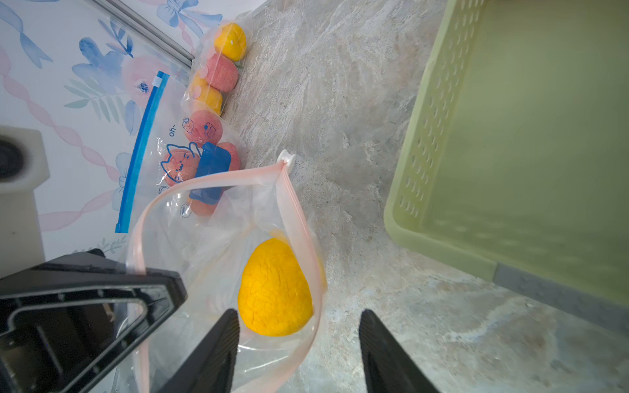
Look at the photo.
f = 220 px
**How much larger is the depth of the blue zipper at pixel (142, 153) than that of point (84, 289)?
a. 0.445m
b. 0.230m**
b

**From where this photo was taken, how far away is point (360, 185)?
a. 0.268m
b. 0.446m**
a

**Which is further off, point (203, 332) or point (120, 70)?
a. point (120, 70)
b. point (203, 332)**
a

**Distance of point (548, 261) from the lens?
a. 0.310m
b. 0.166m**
b

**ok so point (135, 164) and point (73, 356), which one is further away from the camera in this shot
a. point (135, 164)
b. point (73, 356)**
a

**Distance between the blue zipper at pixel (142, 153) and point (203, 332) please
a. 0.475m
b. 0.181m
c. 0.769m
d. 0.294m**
d

